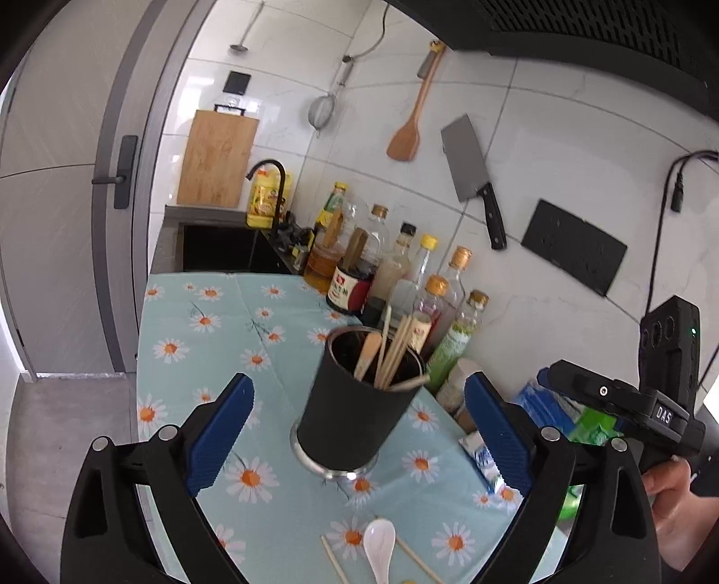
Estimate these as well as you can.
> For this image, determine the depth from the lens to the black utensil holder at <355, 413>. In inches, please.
Roughly 9.5 inches.
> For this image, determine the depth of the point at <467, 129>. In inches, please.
Roughly 17.8 inches.
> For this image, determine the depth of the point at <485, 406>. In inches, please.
Roughly 3.6 inches.
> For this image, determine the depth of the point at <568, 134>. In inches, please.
Roughly 12.0 inches.
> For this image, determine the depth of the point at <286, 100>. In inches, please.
Roughly 33.2 inches.
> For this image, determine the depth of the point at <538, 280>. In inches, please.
Roughly 15.3 inches.
